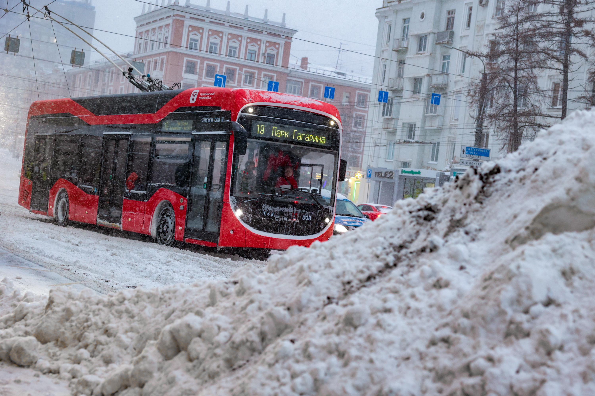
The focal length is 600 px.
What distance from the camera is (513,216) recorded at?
10.8ft

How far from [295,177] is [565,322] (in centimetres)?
922

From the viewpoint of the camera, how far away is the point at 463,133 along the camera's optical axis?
40.4m

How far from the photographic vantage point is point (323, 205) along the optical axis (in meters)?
11.9

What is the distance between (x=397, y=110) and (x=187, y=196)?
3745cm

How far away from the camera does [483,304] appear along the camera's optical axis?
8.69 ft

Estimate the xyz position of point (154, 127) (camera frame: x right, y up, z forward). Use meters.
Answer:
(-3.15, 1.55, 13.23)

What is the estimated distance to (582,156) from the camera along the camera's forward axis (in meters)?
3.12

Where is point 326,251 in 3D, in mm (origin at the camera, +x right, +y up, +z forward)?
(188, -354, 3938)

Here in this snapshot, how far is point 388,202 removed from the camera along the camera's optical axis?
46875mm

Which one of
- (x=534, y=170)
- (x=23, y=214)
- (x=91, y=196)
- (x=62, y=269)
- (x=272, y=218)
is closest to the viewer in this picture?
(x=534, y=170)

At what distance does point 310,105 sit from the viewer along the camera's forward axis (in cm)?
1179

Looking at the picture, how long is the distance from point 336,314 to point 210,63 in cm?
6829

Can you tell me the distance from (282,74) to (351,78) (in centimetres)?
977

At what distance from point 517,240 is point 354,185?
5328 cm

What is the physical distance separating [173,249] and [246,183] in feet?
6.94

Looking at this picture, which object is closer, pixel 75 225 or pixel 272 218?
pixel 272 218

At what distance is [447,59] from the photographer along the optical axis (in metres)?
43.7

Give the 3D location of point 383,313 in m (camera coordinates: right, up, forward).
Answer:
(0.43, -0.58, 2.98)

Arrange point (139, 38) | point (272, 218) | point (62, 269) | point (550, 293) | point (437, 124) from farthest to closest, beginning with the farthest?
point (139, 38), point (437, 124), point (272, 218), point (62, 269), point (550, 293)

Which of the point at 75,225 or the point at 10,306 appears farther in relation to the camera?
the point at 75,225

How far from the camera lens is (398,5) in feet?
159

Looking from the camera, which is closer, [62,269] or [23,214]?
[62,269]
